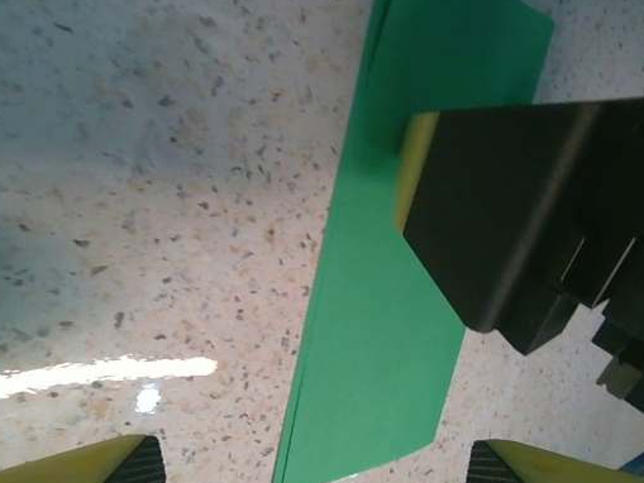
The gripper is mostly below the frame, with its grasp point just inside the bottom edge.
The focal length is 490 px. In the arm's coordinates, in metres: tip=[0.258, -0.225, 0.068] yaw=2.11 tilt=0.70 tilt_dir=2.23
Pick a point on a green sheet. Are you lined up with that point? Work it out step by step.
Green sheet: pixel (453, 42)
Where the gripper would land if lowered vertically: (179, 339)
Error right in the picture ≈ 0.105 m
Error up in the picture ≈ 0.077 m
Picture right, in the arm's axes = (cos(yaw), sin(yaw)) = (cos(2.11), sin(2.11)) = (-0.513, 0.858)
Picture up, in the arm's axes = (-sin(yaw), cos(yaw)) = (-0.858, -0.513)
Move = error right × picture right + error up × picture up = 0.105 × (-0.513, 0.858) + 0.077 × (-0.858, -0.513) = (-0.120, 0.051) m
Goal = tip + move = (0.258, -0.225) + (-0.120, 0.051) = (0.138, -0.174) m
Length of the move = √((-0.120)² + 0.051²) = 0.130 m
Lined up (within 0.02 m)? 0.130 ≥ 0.02, so no
